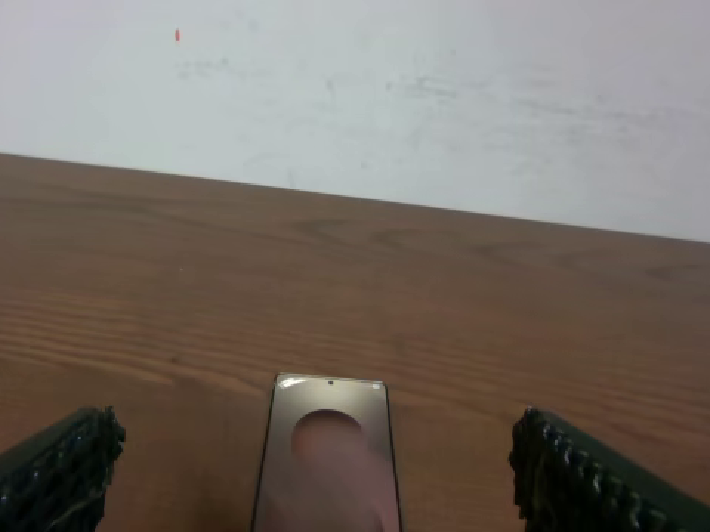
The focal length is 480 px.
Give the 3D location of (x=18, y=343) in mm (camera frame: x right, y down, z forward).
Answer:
(-238, 55, 319)

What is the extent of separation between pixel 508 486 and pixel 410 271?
0.771 ft

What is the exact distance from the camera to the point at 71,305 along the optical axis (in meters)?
0.36

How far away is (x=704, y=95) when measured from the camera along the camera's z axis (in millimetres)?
571

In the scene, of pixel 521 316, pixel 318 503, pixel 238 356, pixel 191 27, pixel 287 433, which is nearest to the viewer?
pixel 318 503

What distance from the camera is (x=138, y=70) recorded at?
537 millimetres

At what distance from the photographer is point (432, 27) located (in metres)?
0.53

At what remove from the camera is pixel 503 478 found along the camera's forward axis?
29.4 cm

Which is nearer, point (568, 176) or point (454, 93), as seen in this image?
point (454, 93)

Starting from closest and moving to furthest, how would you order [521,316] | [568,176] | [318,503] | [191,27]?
[318,503] < [521,316] < [191,27] < [568,176]

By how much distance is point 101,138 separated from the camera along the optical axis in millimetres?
575

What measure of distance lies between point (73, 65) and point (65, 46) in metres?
0.02

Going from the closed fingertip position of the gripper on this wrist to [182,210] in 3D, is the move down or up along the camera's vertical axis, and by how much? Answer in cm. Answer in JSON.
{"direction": "up", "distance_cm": 9.6}

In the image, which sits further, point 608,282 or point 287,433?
point 608,282

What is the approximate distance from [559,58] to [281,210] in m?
0.35

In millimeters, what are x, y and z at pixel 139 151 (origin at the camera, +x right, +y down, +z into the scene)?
(-272, -145, 585)

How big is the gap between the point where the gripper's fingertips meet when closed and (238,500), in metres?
0.19

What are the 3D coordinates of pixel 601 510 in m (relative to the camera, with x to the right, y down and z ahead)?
(0.037, 0.037, 0.076)

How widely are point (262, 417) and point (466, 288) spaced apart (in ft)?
0.81

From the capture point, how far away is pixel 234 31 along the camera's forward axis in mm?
521

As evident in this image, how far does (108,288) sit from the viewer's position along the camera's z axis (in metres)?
0.39

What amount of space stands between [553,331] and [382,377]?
0.570ft

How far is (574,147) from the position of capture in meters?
0.60

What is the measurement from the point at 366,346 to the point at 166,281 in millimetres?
183

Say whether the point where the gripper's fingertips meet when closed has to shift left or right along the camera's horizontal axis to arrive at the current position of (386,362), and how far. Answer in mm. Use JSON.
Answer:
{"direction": "right", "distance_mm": 32}

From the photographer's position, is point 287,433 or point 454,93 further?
point 454,93

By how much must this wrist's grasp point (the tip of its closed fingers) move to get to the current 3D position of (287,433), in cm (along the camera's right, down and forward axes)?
(-3.3, 7.0, 19.9)
